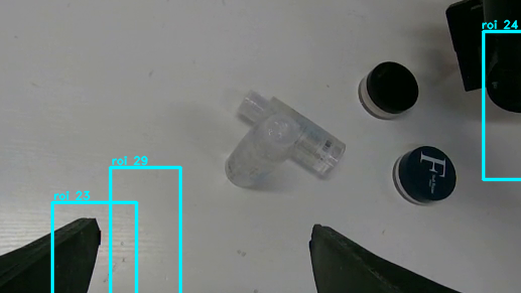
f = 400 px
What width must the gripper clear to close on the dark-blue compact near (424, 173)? About 6.8cm
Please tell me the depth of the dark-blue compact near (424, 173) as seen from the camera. About 43.2cm
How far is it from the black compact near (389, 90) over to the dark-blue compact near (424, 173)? About 10.2cm
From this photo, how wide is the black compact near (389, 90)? About 6.8cm
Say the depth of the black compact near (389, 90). About 44.6cm
